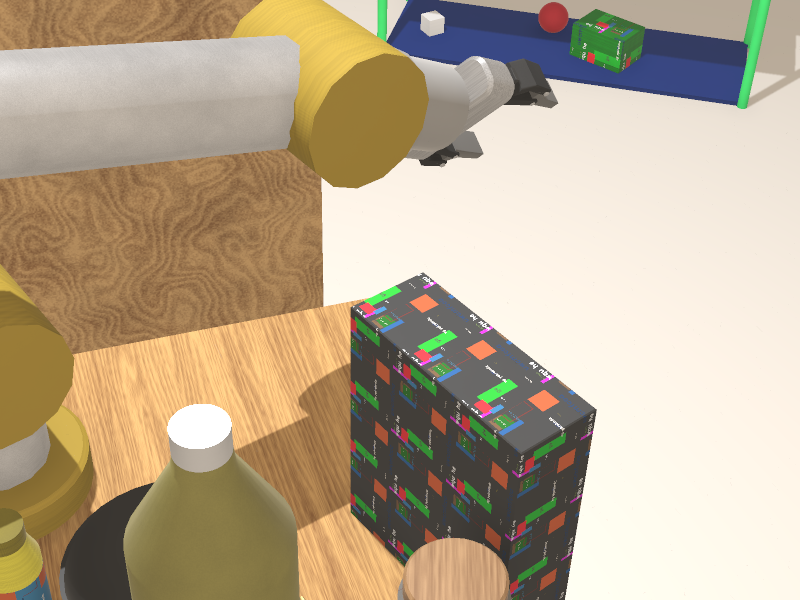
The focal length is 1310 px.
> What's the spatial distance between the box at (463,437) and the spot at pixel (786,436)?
4.3 feet.
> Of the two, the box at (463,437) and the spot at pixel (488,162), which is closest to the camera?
The box at (463,437).
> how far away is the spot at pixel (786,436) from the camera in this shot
6.5 feet.
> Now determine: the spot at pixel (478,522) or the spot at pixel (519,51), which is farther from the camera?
The spot at pixel (519,51).
